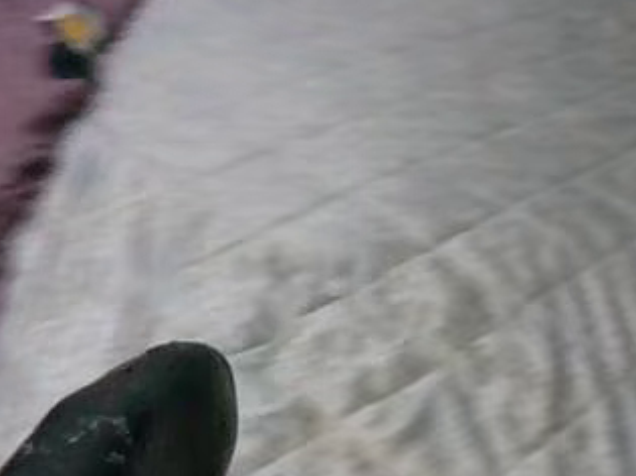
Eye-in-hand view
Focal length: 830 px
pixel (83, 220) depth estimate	0.67 meters
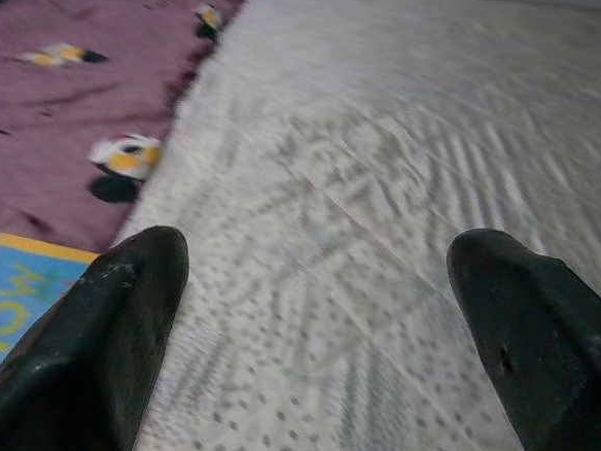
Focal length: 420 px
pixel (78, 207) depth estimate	0.45 meters
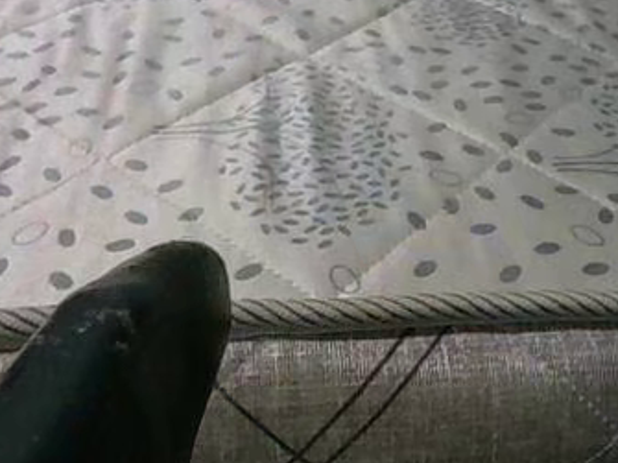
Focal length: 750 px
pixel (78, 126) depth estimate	0.29 meters
